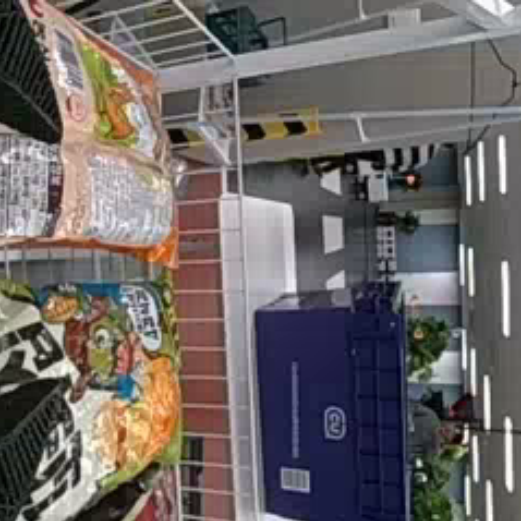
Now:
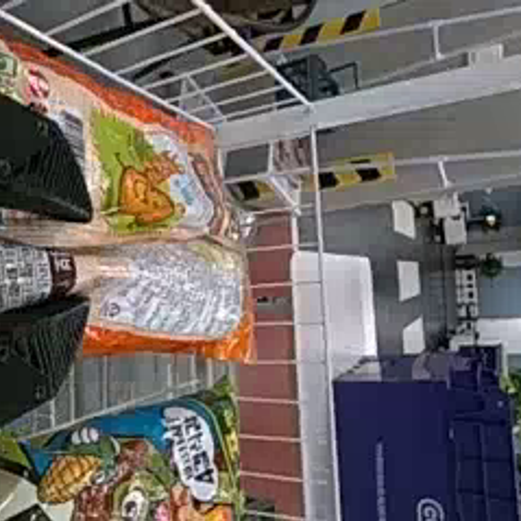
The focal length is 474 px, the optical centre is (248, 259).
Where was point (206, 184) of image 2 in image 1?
[152, 117]
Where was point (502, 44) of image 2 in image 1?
[419, 8]
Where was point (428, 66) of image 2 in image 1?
[353, 26]
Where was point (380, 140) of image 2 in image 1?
[306, 96]
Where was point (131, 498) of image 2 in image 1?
[101, 333]
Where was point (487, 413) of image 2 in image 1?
[382, 332]
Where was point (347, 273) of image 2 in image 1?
[269, 217]
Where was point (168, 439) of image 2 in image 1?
[125, 302]
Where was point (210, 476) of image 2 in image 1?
[155, 334]
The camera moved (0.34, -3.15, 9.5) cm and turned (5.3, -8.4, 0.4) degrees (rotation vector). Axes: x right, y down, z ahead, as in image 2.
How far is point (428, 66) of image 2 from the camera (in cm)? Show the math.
Same point in image 1: (353, 26)
Lens distortion: small
Without the rotation = (353, 26) rotated by (-5.3, 8.4, -0.4) degrees = (421, 69)
Disparity in x = 421 - 428 = -7 px, too small to triangulate
Estimated depth: about 181.5 cm
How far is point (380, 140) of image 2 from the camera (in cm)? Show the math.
Same point in image 1: (306, 96)
Lens distortion: small
Without the rotation = (306, 96) rotated by (-5.3, 8.4, -0.4) degrees = (375, 139)
Disparity in x = 375 - 380 = -5 px, too small to triangulate
Estimated depth: about 194.0 cm
